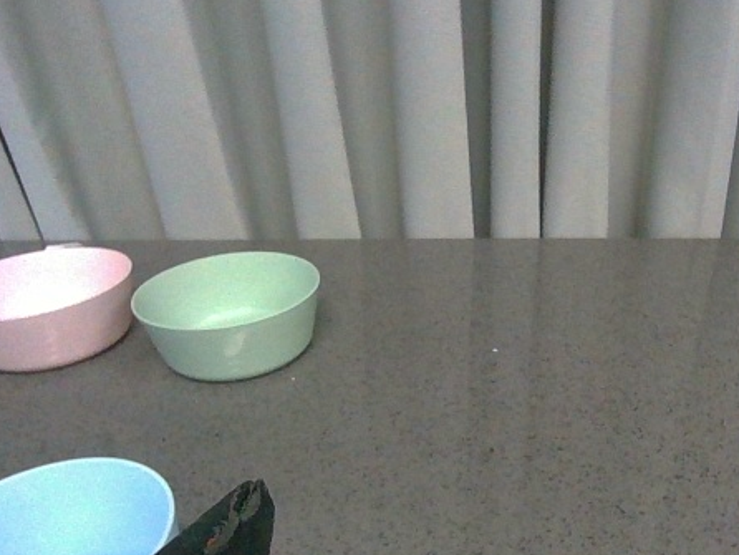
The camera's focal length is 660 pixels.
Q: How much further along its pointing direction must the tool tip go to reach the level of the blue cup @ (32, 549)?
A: about 8.8 centimeters
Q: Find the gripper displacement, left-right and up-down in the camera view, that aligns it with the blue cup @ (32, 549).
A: left: 16.2 centimeters and down: 10.8 centimeters
